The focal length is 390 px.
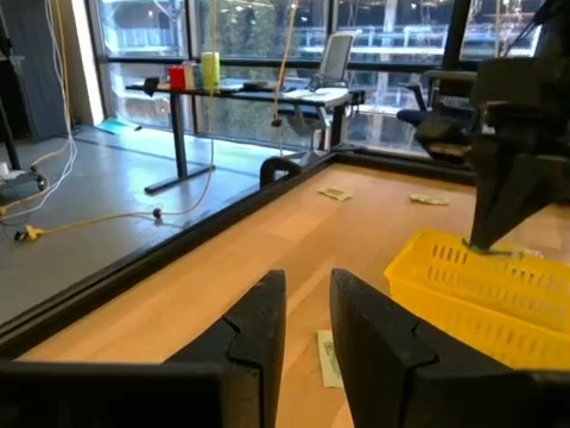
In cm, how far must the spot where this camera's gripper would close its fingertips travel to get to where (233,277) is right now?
31.1

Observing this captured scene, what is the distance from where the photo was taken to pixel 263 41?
3.32 meters

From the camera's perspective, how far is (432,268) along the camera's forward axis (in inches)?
15.84

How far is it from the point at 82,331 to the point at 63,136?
4.40 meters

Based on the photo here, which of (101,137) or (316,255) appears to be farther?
(101,137)

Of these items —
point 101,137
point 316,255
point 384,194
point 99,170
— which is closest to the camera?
point 316,255

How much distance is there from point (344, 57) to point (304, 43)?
633 mm

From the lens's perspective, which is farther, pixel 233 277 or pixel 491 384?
pixel 233 277

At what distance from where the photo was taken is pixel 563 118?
0.29 meters

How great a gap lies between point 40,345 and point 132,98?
432.3 centimetres

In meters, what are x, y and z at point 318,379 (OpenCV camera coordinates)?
(0.025, 0.125, 0.290)

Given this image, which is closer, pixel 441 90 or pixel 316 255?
pixel 316 255

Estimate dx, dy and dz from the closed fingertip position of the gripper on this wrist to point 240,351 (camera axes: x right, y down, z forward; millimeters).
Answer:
(-11, 1, -50)

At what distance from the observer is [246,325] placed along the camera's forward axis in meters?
0.07

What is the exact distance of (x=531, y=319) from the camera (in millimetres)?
362

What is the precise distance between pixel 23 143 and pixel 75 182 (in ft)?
4.20

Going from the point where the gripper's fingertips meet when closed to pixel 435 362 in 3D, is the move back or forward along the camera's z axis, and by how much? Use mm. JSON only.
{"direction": "back", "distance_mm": 50}

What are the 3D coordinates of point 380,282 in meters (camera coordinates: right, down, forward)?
(0.101, 0.073, 0.414)

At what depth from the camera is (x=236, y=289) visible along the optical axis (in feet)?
1.29

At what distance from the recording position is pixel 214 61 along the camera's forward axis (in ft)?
7.64

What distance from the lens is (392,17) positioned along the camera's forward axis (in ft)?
9.59

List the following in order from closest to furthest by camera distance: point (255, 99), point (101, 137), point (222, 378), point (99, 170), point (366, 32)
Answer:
1. point (222, 378)
2. point (255, 99)
3. point (366, 32)
4. point (99, 170)
5. point (101, 137)

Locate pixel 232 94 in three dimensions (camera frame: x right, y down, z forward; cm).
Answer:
(-31.3, -69.9, 224.2)

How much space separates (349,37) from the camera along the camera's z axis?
2.76m

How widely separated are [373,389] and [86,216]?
2.73 metres

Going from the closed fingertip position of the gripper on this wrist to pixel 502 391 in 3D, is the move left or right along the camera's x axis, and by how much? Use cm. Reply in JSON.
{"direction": "right", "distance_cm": 1.9}

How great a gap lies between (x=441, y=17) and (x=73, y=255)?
2.90 metres
